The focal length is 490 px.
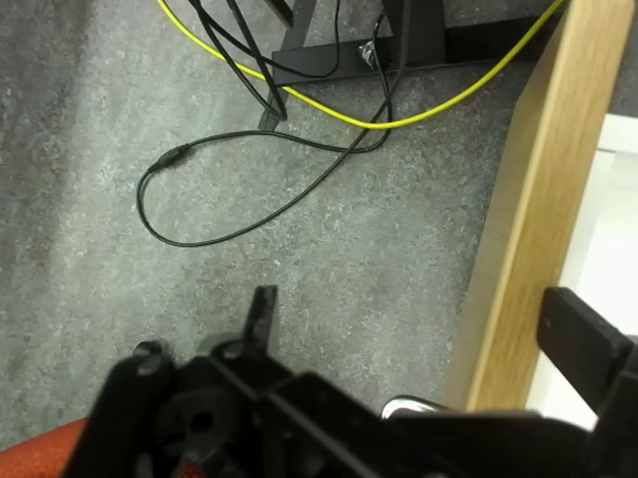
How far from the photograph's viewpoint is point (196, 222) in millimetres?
1135

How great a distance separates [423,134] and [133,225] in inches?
28.20

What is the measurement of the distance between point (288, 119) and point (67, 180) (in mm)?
616

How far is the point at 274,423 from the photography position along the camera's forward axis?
3.62 inches

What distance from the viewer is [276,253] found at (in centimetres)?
107.9

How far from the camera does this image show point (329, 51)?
993 millimetres

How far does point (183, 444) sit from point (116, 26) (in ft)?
4.19

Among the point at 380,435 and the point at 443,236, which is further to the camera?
the point at 443,236

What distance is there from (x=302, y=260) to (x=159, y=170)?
416mm

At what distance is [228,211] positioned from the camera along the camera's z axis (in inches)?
43.68

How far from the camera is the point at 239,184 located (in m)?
1.10

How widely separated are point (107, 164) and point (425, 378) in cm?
89.8

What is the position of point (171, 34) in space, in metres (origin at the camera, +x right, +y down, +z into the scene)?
(-0.343, -0.474, 1.126)

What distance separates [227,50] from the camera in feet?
3.57

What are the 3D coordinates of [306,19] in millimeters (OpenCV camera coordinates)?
(-26, -461, 1023)

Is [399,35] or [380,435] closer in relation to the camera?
[380,435]

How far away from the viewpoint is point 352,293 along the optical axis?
103.1 centimetres

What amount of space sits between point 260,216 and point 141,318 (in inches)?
16.08

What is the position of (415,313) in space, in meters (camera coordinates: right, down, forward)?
(0.196, 0.152, 0.991)

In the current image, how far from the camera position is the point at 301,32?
40.44 inches

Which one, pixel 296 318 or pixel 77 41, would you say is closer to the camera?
pixel 296 318

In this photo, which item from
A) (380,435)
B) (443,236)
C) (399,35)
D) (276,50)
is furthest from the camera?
(276,50)

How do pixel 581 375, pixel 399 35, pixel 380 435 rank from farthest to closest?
pixel 399 35
pixel 581 375
pixel 380 435
